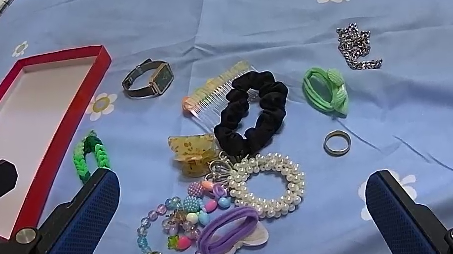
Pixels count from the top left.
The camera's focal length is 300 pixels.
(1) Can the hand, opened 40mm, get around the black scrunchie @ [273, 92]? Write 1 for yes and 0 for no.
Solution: 0
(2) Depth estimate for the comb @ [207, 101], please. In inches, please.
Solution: It's 12.3in away.
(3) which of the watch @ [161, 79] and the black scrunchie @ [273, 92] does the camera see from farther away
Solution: The watch is farther.
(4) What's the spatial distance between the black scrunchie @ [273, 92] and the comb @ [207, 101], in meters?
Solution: Best guess: 0.071m.
